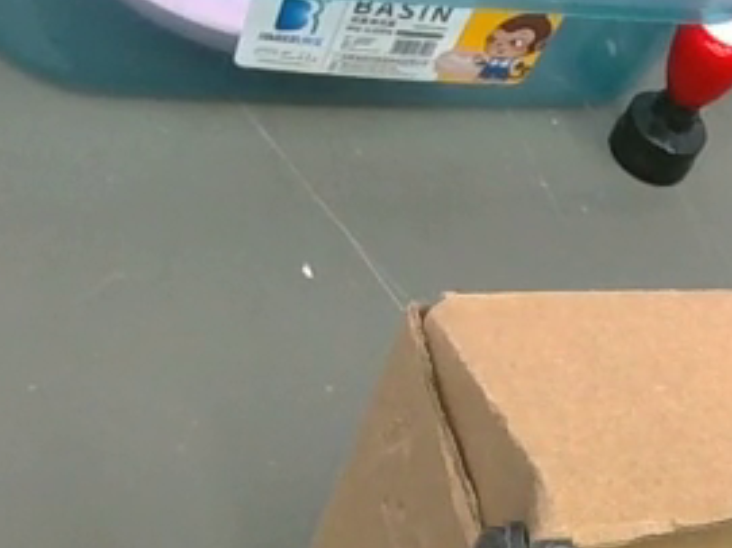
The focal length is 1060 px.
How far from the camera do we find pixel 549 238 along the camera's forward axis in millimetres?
447

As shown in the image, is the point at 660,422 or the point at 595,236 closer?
the point at 660,422

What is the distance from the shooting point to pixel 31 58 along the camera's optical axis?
423mm

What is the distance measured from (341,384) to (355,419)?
0.049 feet

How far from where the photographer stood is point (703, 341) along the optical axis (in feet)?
0.557

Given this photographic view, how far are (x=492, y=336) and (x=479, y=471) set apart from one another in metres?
0.022

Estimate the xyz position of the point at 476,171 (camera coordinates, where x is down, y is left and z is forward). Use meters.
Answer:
(-0.043, -0.048, 0.461)

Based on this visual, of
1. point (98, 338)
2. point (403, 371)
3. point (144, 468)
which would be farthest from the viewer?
point (98, 338)

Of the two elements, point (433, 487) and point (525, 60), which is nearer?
point (433, 487)

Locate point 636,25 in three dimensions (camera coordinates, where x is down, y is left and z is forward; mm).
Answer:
(-103, -113, 444)

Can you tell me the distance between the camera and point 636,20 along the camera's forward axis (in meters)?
0.423

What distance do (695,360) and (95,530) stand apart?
0.219 meters

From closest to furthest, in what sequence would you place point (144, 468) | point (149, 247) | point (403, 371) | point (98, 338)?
point (403, 371) → point (144, 468) → point (98, 338) → point (149, 247)

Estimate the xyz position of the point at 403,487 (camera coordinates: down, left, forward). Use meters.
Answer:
(0.035, -0.006, 0.174)

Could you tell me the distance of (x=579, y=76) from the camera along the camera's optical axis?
1.564ft

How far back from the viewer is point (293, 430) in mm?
362

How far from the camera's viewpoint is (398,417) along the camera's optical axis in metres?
0.175

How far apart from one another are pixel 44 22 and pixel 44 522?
18.0cm

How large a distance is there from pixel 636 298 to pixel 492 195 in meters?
0.279

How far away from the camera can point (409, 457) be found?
0.564 feet

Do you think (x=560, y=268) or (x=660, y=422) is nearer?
(x=660, y=422)

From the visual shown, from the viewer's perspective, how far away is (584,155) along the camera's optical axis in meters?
0.485

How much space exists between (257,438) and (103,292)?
7.5 centimetres
